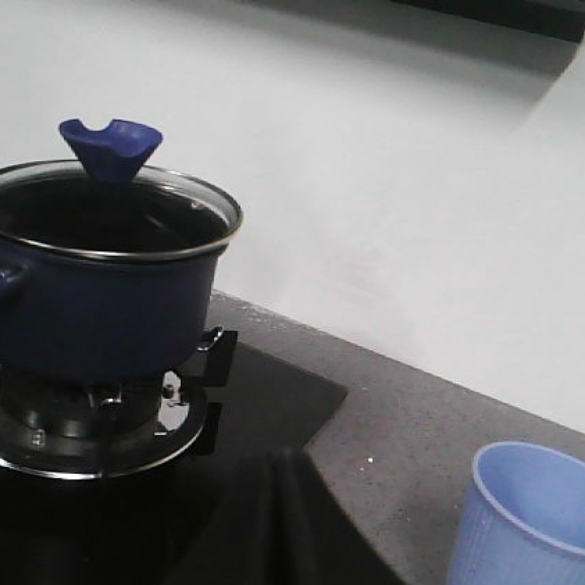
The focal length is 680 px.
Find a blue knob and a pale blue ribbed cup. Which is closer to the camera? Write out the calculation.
Blue knob: pixel (111, 146), depth ≈ 40.4 cm
Pale blue ribbed cup: pixel (539, 563), depth ≈ 29.8 cm
Compare the depths: 29.8 < 40.4
Closer to the camera: pale blue ribbed cup
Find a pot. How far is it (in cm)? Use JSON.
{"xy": [96, 292], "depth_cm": 36.9}
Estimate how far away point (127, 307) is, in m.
0.380
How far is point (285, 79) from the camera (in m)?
0.610
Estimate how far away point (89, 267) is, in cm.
35.9
